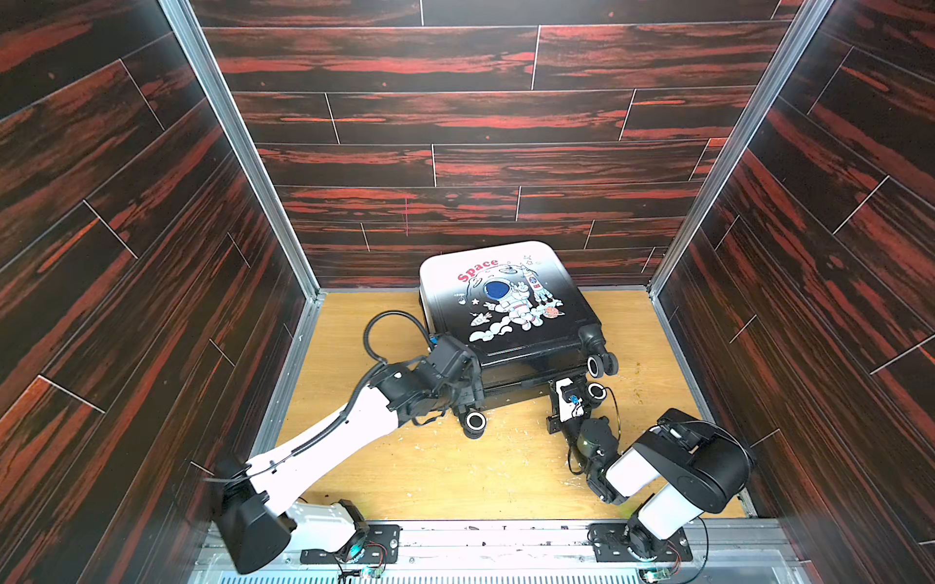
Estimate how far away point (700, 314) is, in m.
1.016
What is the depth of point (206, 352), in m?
0.763
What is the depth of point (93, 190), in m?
0.534
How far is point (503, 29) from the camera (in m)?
0.696
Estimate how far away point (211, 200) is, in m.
0.776
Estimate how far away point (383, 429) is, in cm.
49.4
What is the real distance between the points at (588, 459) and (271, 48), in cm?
104.2
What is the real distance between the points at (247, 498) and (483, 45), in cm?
88.0
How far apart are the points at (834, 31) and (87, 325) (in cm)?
137.5
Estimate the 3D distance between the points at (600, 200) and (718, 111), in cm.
30.3
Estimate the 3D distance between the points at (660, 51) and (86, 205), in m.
1.045
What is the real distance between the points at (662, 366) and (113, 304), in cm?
122.7
